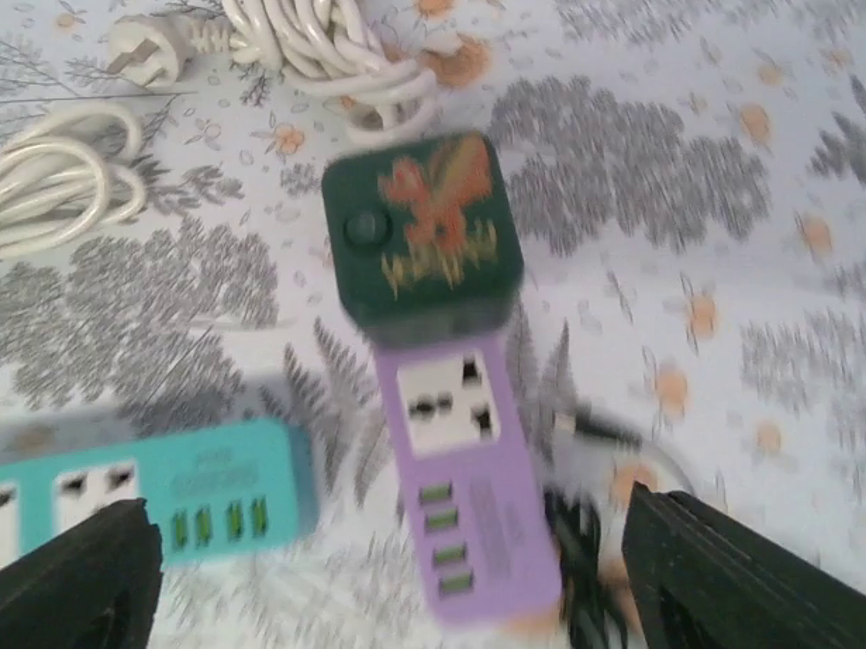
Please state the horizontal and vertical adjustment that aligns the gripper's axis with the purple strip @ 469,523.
Right: 0.023 m, down: 0.089 m
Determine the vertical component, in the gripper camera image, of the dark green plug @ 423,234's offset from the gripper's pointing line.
Up: 0.016 m
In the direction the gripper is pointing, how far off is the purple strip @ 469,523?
Roughly 0.094 m
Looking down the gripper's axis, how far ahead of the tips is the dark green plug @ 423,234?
Roughly 0.103 m
